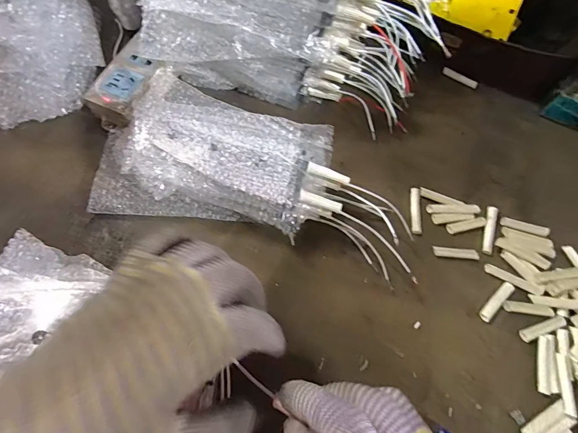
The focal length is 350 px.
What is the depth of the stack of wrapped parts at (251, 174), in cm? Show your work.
Opposite edges: (102, 159), (409, 230)
Actual size ≈ 27.4 cm
Size in the image = √((409 - 102)² + (230 - 159)²) = 315 px
Distance = focal length × actual size / size in the image = 350 × 27.4 / 315 = 30.4 cm
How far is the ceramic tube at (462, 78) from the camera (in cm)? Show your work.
Opposite edges: (442, 70), (477, 87)
Actual size ≈ 4.5 cm
Size in the image = √((477 - 442)² + (87 - 70)²) = 39 px
Distance = focal length × actual size / size in the image = 350 × 4.5 / 39 = 40.4 cm
